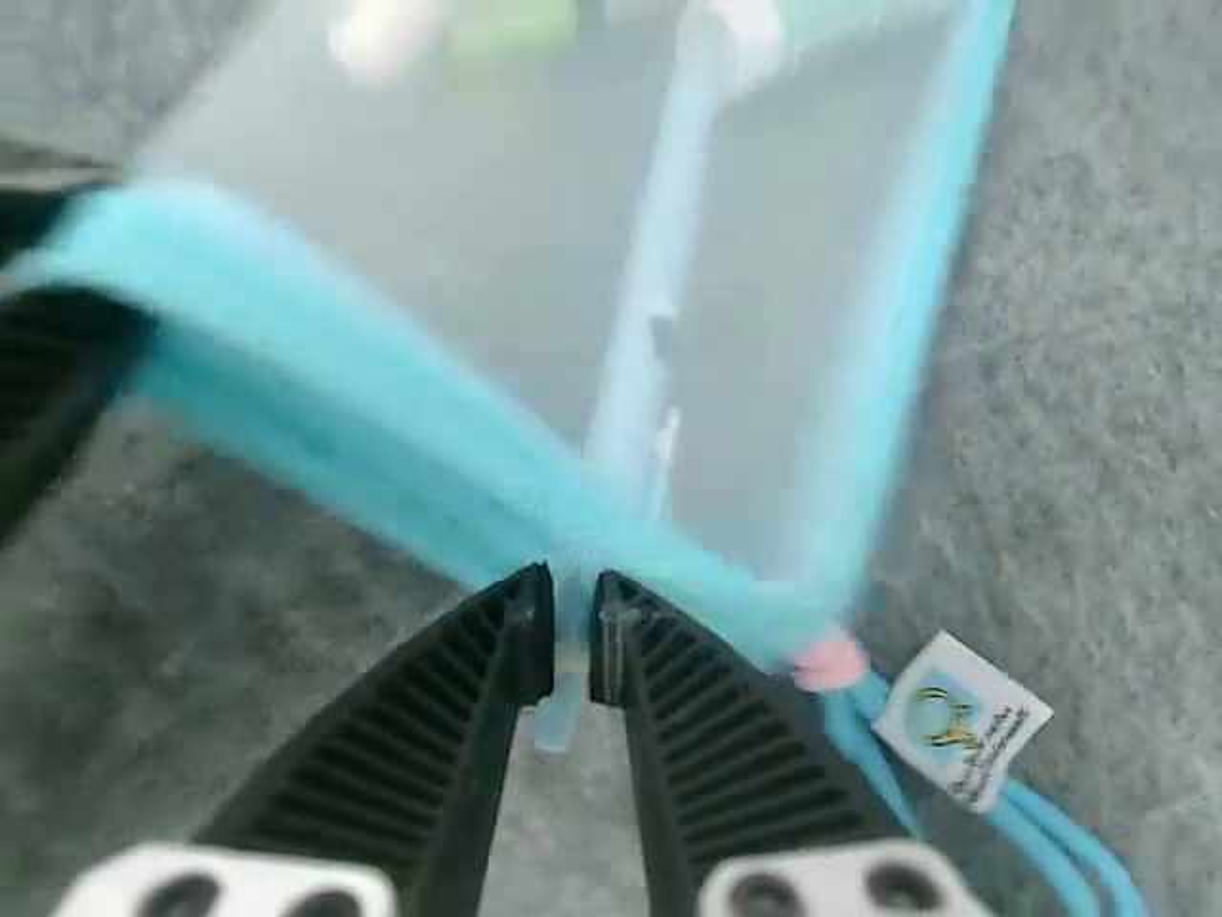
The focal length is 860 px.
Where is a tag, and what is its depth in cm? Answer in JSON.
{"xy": [959, 717], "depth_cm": 19.7}
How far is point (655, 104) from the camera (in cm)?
19.9
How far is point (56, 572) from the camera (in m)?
0.17
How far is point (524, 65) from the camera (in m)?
0.19
